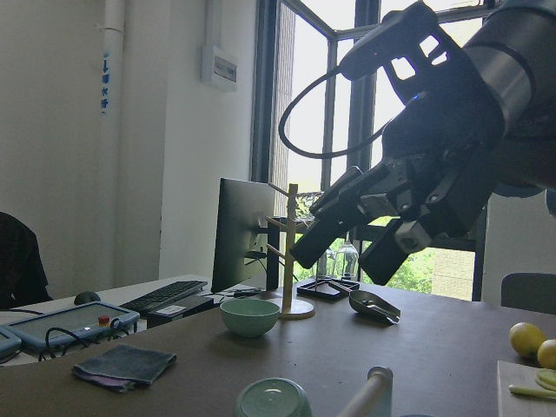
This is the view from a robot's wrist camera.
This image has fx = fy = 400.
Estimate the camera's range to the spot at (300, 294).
About 1252 millimetres.

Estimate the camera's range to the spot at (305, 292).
About 1250 millimetres.

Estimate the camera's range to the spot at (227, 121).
About 2847 millimetres.

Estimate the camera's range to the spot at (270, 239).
About 1317 millimetres.

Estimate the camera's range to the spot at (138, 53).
About 2418 millimetres.

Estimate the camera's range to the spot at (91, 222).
About 2548 millimetres.

